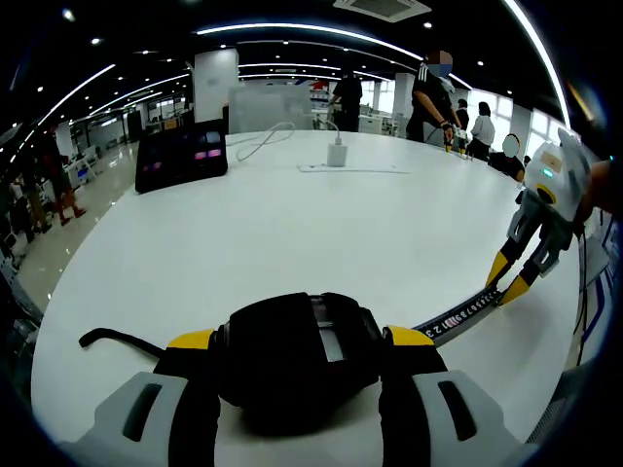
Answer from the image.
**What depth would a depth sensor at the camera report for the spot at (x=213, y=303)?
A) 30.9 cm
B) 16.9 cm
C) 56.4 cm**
B) 16.9 cm

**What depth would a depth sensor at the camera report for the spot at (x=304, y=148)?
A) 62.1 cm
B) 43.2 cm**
A) 62.1 cm

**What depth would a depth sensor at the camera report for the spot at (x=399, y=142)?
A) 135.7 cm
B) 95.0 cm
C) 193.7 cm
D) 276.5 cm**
B) 95.0 cm

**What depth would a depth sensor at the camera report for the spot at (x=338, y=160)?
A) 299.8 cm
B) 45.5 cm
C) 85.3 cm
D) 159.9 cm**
B) 45.5 cm

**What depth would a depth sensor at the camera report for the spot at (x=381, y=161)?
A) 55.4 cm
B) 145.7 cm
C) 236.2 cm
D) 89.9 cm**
A) 55.4 cm

